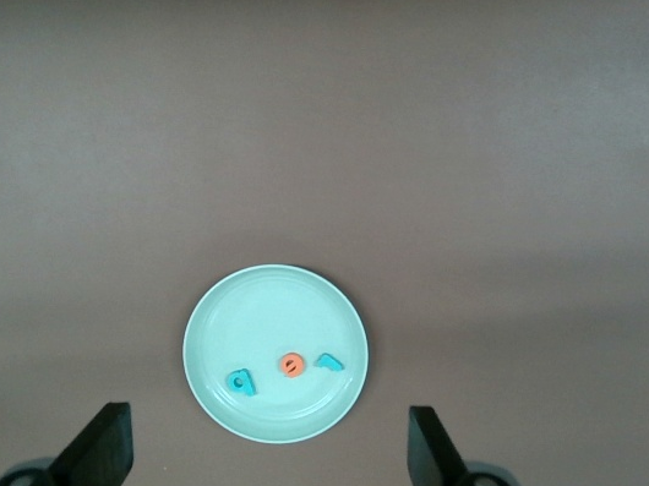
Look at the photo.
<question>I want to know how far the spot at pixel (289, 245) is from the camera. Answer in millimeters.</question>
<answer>Roughly 511 millimeters.</answer>
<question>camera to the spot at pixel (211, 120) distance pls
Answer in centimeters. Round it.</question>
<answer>Roughly 50 centimeters.</answer>
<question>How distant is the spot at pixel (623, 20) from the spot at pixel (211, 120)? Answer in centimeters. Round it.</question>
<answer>Roughly 43 centimeters.</answer>
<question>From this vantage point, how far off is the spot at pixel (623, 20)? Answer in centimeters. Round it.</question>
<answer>Roughly 48 centimeters.</answer>
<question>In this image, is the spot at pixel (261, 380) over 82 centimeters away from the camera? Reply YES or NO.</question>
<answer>NO.</answer>
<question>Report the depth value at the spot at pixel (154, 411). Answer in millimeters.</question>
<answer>Roughly 535 millimeters.</answer>
